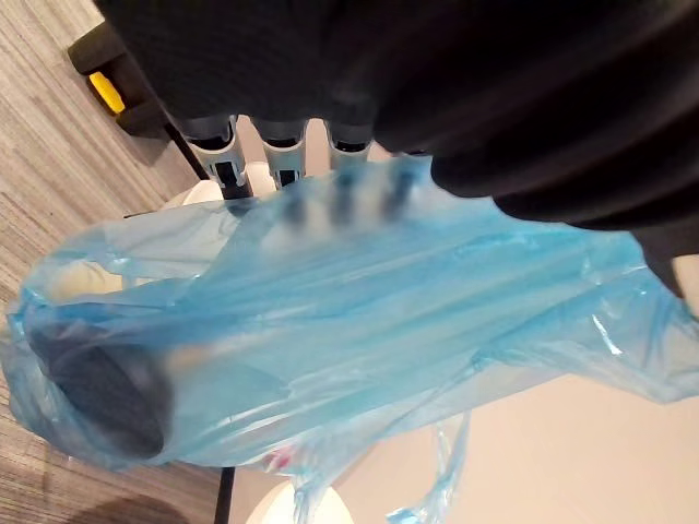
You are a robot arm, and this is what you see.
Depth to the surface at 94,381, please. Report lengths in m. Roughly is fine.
approximately 0.14m

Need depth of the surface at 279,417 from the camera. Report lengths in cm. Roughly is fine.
approximately 16cm

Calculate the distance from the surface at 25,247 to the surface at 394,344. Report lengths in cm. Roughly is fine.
approximately 89cm

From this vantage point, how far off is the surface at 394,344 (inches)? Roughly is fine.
approximately 7in

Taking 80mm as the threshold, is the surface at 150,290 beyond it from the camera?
yes

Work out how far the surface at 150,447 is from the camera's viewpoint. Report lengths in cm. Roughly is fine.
approximately 14cm

